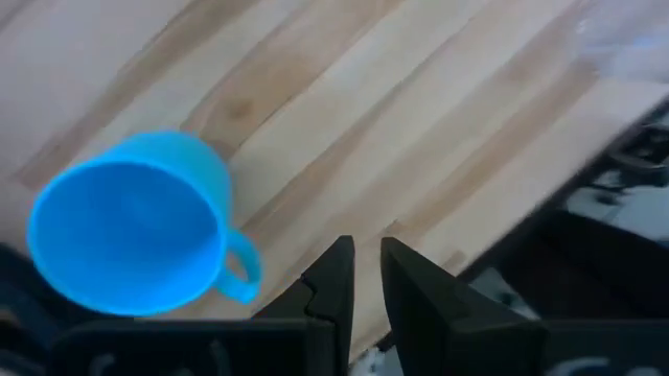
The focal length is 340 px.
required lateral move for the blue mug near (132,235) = left
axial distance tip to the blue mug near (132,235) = 11cm
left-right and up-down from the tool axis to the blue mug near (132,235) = 15cm to the left and 5cm down
